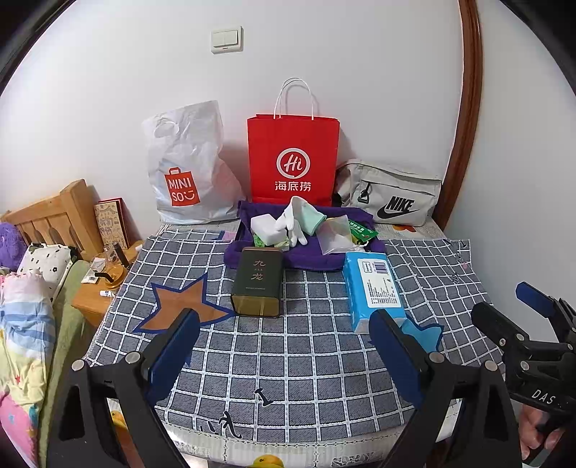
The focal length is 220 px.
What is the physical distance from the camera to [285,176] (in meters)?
0.561

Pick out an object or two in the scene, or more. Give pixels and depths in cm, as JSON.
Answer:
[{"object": "white glove", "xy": [293, 224], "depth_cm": 51.4}, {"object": "checked cloth", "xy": [306, 363], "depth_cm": 31.3}, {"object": "purple cloth", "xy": [313, 255], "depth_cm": 45.2}, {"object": "blue tissue pack", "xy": [373, 288], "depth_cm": 36.0}]

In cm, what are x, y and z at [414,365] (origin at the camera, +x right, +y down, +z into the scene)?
(4.9, 4.4, 6.5)

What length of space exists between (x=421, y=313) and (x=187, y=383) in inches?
17.55

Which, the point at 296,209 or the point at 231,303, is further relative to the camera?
the point at 296,209

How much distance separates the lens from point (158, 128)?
0.388 metres

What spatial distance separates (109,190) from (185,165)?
0.533 metres

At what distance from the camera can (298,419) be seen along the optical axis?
9.57 inches

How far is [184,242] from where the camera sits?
52.0cm

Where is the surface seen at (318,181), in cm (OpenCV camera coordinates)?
(9.0, -18.3, 57.0)

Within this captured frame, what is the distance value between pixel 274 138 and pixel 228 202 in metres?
0.205

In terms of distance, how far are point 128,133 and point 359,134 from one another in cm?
76.9

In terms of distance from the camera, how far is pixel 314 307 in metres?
0.396

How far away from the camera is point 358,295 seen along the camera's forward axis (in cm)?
35.2

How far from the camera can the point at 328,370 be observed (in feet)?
0.994

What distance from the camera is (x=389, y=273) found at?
386 millimetres

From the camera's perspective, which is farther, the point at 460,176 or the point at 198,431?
the point at 460,176

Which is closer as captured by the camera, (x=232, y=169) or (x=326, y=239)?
(x=326, y=239)
